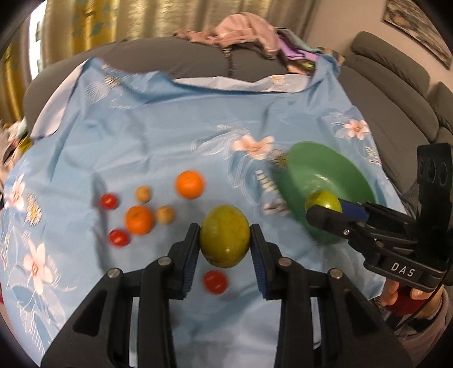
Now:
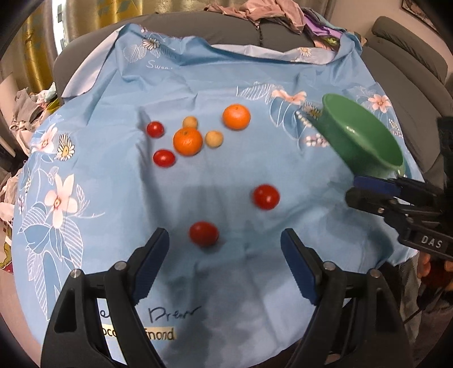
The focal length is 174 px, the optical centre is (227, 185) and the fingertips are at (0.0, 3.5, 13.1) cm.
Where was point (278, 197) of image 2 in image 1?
[228, 282]
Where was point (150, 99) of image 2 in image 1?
[105, 159]
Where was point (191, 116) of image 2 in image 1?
[144, 185]
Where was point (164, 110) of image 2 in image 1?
[119, 175]
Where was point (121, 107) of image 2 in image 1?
[79, 166]
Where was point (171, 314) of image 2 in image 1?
out of view
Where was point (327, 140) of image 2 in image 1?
[288, 206]
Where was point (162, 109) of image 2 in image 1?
[116, 174]
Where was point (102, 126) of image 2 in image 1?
[63, 192]
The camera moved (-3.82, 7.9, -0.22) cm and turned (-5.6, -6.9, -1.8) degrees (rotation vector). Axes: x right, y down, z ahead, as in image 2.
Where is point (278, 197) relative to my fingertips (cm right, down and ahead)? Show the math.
Same point in image 1: (228, 282)
Lens distortion: too large to triangulate
Estimated depth: about 18.0 cm
Right of the camera: about 5.5 cm
Down from the camera: about 1.3 cm
From the fingertips = (right, down, depth) - fingertips = (5.5, 1.3, 18.0) - (0.0, 3.5, 13.1) = (5.5, -2.2, 4.9) cm
If I closed now, would that point be between the fingertips? no
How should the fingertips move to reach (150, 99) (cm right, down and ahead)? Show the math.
Same point in image 1: (105, 159)
Lens distortion: too large to triangulate
Estimated depth: about 25.6 cm
Right of the camera: about -13.5 cm
Down from the camera: about -15.1 cm
From the fingertips = (right, down, depth) - fingertips = (-13.5, -15.1, 25.6) - (0.0, 3.5, 13.1) = (-13.5, -18.6, 12.5) cm
If I closed now, would that point be between the fingertips? no
